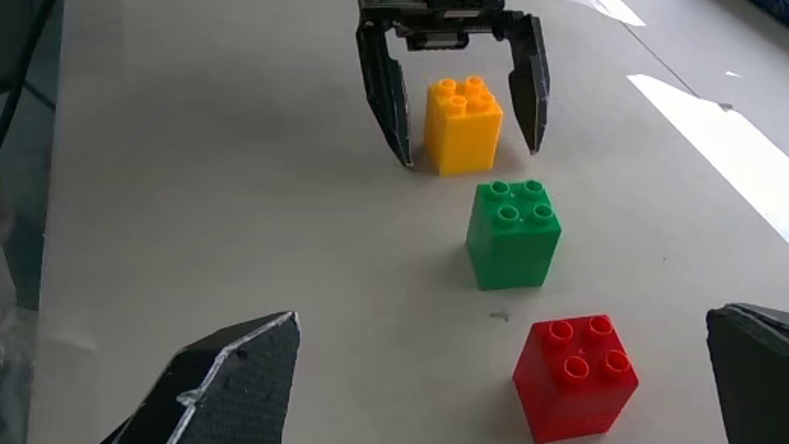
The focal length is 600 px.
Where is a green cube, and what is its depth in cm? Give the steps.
Pixel: (515, 228)
Opposite edges: (514, 182), (514, 287)
Span in the image = 287 − 182 = 105 px
Actual span ≈ 4.4 cm
Distance = focal length × actual span ÷ span in the image = 600 × 4.4 ÷ 105 = 25.1 cm
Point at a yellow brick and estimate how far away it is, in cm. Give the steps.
Pixel: (465, 114)
Opposite edges: (463, 82), (463, 173)
Span in the image = 173 − 82 = 91 px
Actual span ≈ 4.4 cm
Distance = focal length × actual span ÷ span in the image = 600 × 4.4 ÷ 91 = 29.0 cm
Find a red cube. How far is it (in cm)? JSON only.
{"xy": [576, 379], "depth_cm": 18.5}
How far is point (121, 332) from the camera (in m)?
0.223
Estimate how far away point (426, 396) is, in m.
0.222
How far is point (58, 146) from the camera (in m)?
0.287
